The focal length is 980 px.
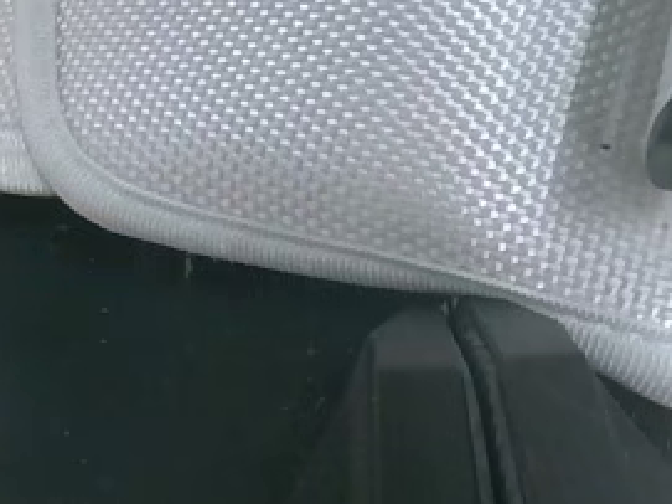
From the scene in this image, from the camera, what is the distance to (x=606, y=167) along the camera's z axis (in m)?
0.093

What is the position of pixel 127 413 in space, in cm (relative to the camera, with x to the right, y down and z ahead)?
(-2.3, 1.8, 10.7)

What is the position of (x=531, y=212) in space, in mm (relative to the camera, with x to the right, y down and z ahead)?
(19, -4, 92)

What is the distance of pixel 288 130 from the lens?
10.2 cm

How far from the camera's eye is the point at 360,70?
101 mm

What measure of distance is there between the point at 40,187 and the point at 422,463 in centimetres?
7.2

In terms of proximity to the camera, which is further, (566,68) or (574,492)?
(566,68)

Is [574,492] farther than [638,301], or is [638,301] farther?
[638,301]

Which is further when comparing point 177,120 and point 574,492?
point 177,120

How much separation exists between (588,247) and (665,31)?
0.022 metres

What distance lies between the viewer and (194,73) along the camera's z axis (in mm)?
110

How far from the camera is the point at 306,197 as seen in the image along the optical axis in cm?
9.9

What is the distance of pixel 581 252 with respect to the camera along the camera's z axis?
9.1 centimetres

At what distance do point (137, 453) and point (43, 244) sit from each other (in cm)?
3.2

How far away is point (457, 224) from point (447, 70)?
0.64 inches

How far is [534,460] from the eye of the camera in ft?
0.209

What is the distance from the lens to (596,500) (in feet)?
0.202

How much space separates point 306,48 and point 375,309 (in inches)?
1.14

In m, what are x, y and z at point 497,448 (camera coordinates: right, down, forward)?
(0.011, 0.013, 0.065)

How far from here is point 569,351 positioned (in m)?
0.077
